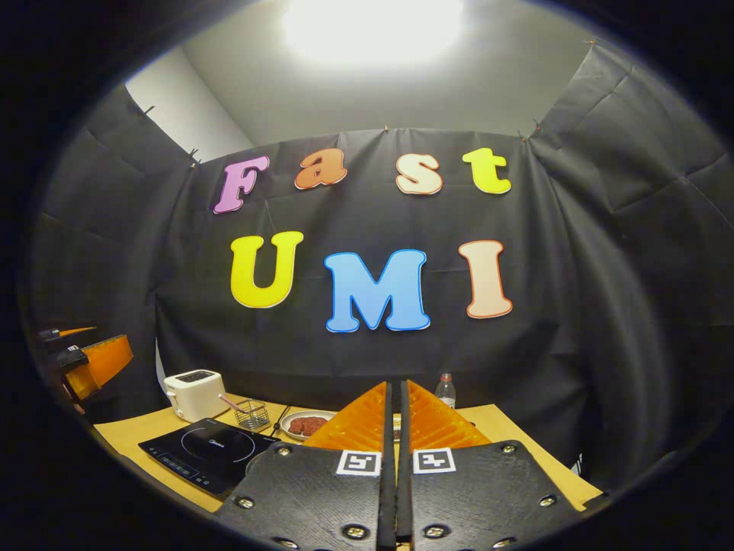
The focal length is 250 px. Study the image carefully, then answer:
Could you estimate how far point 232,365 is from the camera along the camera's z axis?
0.842 meters

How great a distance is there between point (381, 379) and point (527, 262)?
725 mm

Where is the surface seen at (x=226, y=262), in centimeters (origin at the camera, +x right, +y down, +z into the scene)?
(-59.9, -6.7, 92.4)

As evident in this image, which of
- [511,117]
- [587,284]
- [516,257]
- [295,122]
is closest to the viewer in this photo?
[587,284]

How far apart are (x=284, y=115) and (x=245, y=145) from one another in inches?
27.58

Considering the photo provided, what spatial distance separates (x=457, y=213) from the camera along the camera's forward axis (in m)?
0.872

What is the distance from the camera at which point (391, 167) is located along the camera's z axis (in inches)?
38.19

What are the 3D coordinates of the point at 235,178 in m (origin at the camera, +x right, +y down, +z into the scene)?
(-0.666, -0.544, 1.016)

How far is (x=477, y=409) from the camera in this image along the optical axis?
67.8cm

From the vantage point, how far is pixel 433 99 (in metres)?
1.793

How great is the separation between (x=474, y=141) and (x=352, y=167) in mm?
619

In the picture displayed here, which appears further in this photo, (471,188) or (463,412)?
(471,188)

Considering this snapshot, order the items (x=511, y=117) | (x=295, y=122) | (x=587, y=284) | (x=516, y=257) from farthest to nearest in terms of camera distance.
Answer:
1. (x=295, y=122)
2. (x=511, y=117)
3. (x=516, y=257)
4. (x=587, y=284)

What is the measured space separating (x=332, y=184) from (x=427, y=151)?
0.472 m

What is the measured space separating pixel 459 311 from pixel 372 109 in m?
2.536

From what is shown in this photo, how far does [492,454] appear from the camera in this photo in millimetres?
52

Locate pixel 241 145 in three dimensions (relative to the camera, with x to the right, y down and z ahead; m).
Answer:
(-1.621, -1.846, 2.393)

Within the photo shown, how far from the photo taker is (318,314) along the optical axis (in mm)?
849

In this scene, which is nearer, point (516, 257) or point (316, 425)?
point (316, 425)

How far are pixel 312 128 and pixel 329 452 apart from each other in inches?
125.66

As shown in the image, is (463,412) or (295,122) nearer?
(463,412)

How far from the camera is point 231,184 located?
1.008m

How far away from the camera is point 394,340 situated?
79.6 cm
